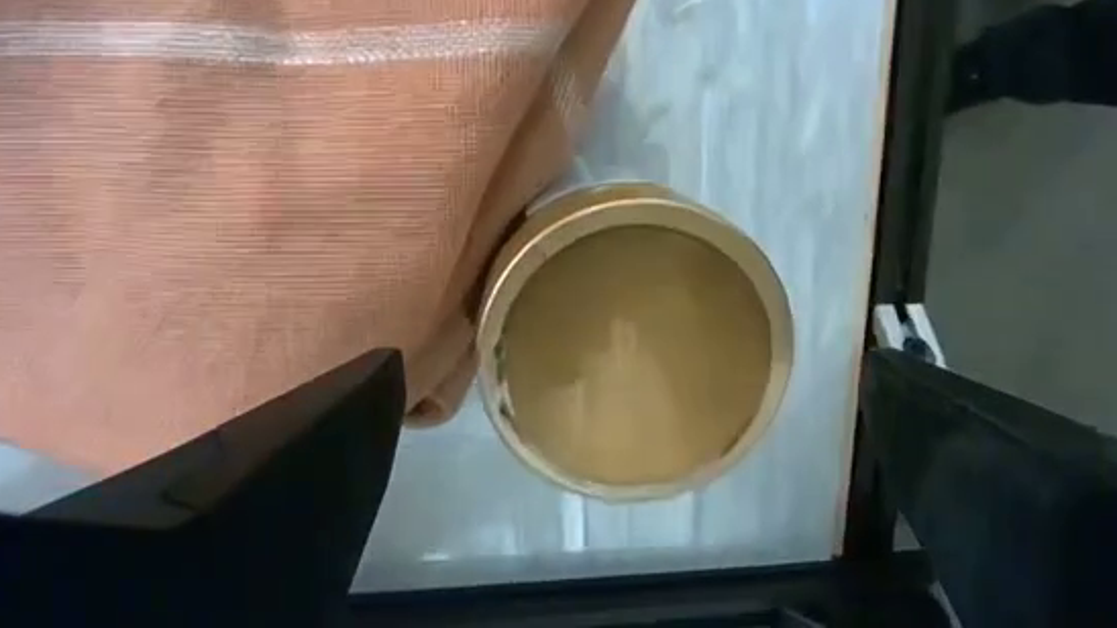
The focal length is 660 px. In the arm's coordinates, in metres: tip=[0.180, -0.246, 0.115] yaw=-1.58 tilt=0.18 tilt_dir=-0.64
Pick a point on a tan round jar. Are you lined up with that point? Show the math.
Tan round jar: pixel (634, 341)
Going straight down, the gripper lands at: (615, 334)
Offset right in the picture: about 0.004 m
Offset up in the picture: about -0.001 m
Picture right, in the arm's axes = (cos(yaw), sin(yaw)) = (cos(-1.58), sin(-1.58)) = (-0.009, -1.000)
Picture up, in the arm's axes = (-sin(yaw), cos(yaw)) = (1.000, -0.009)
Move = offset right * picture right + offset up * picture up = 0.004 * (-0.009, -1.000) + (-0.001) * (1.000, -0.009) = (-0.001, -0.004) m
Goal = tip + move = (0.180, -0.246) + (-0.001, -0.004) = (0.179, -0.250) m
Length of the move = sqrt((-0.001)^2 + (-0.004)^2) = 0.004 m
Lined up (within 0.02 m)? 0.004 < 0.02, so yes
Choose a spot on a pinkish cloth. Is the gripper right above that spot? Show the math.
Pinkish cloth: pixel (231, 162)
Going straight down, the gripper lands at: (615, 334)
Offset right in the picture: about -0.076 m
Offset up in the picture: about 0.035 m
Picture right, in the arm's axes = (cos(yaw), sin(yaw)) = (cos(-1.58), sin(-1.58)) = (-0.009, -1.000)
Picture up, in the arm's axes = (-sin(yaw), cos(yaw)) = (1.000, -0.009)
Move = offset right * picture right + offset up * picture up = -0.076 * (-0.009, -1.000) + 0.035 * (1.000, -0.009) = (0.036, 0.076) m
Goal = tip + move = (0.180, -0.246) + (0.036, 0.076) = (0.216, -0.170) m
Length of the move = sqrt(0.036^2 + 0.076^2) = 0.084 m
Lined up (within 0.02 m)? 0.084 >= 0.02, so no
